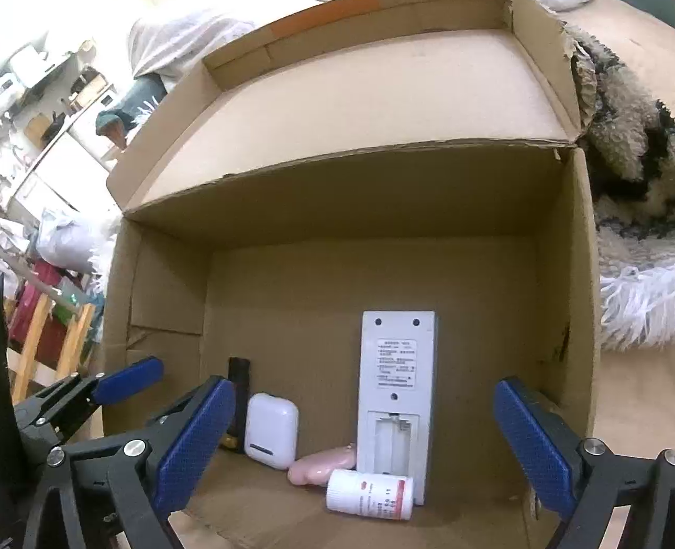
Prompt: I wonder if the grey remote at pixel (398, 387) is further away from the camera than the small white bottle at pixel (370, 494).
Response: yes

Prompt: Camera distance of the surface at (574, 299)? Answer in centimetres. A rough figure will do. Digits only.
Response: 10

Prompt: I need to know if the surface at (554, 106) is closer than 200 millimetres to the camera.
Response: yes

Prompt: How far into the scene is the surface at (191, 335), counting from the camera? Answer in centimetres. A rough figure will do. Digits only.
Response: 27

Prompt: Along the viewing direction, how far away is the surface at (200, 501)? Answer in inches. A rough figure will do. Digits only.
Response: 6

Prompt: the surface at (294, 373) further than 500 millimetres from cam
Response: no

